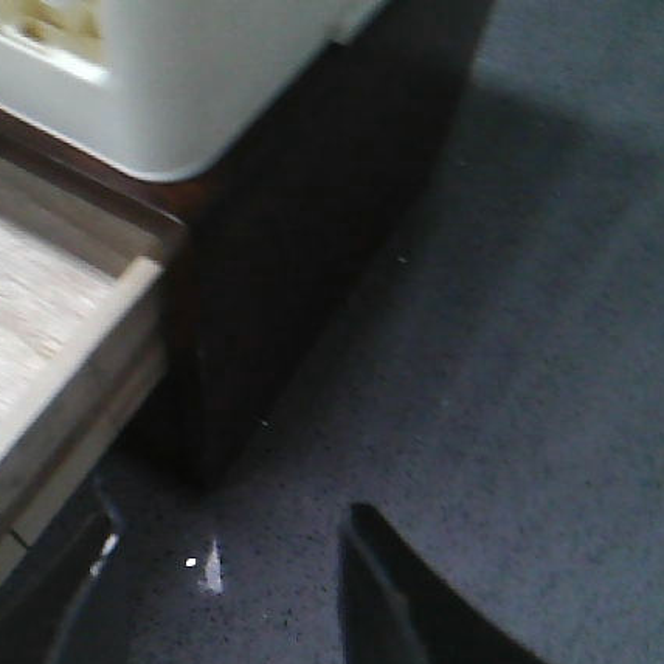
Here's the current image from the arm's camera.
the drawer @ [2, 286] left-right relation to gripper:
Left
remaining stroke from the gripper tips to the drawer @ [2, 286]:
184 millimetres
